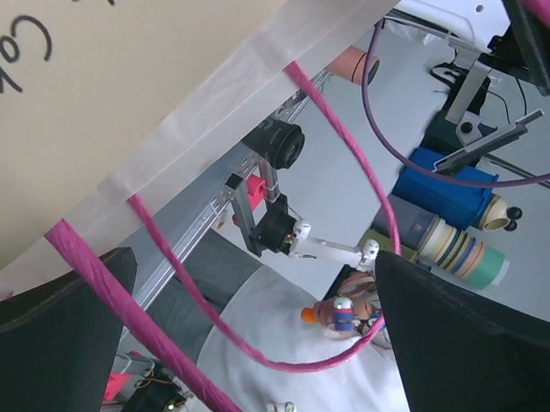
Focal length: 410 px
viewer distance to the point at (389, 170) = 100.6 in
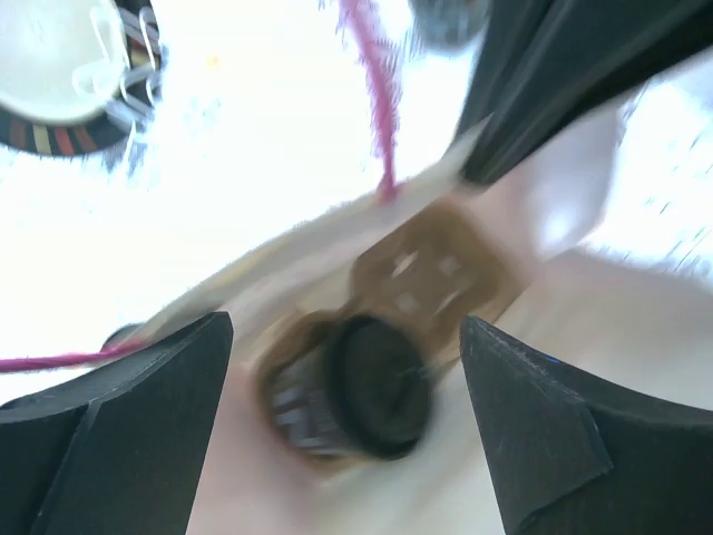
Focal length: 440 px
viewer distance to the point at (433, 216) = 14.3 in
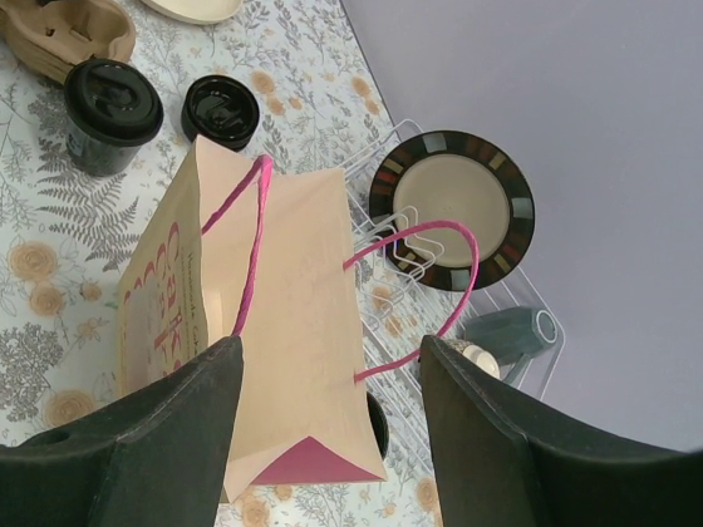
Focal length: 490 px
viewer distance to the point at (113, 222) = 20.3 in
